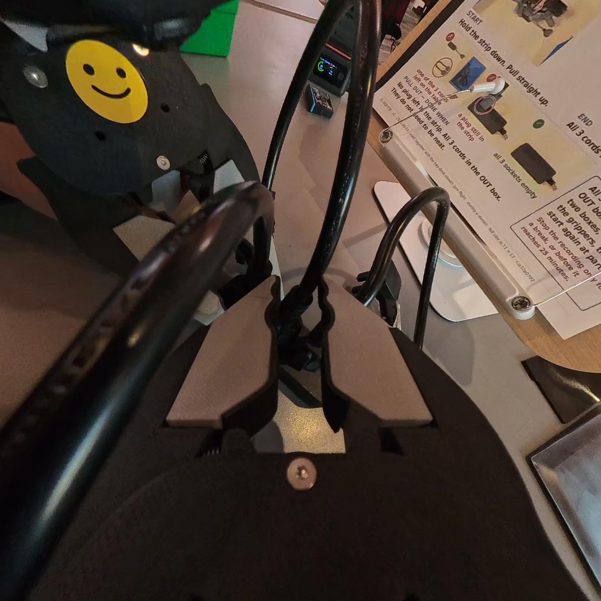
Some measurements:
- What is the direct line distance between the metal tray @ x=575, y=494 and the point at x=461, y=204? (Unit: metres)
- Approximately 0.294 m.
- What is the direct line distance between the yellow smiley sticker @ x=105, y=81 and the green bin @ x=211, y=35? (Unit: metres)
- Approximately 0.379 m.
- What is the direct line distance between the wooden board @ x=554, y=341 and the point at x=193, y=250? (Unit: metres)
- Approximately 0.278 m.
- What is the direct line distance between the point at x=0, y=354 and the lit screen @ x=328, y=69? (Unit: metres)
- Approximately 0.559 m.
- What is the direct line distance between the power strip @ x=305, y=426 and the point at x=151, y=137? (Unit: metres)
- Approximately 0.197 m.
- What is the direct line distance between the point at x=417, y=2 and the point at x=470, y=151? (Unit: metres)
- Approximately 3.980 m.
